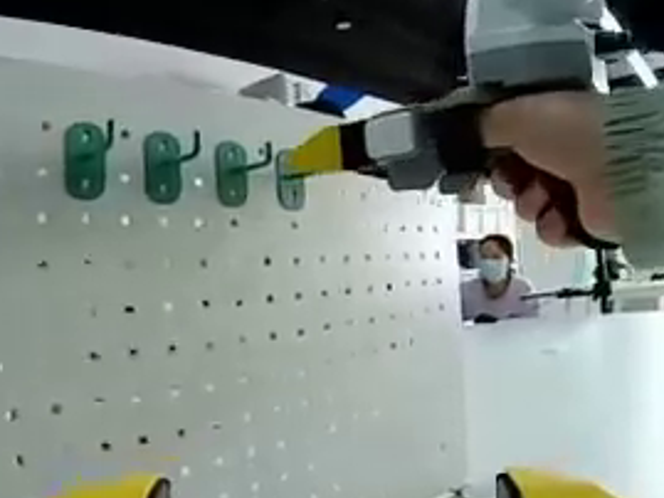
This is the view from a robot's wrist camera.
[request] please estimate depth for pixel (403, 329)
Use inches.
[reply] around 18.0 in
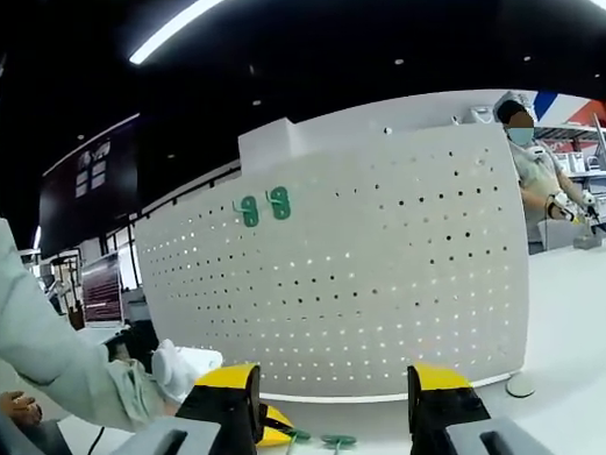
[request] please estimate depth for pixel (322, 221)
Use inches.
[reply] around 12.4 in
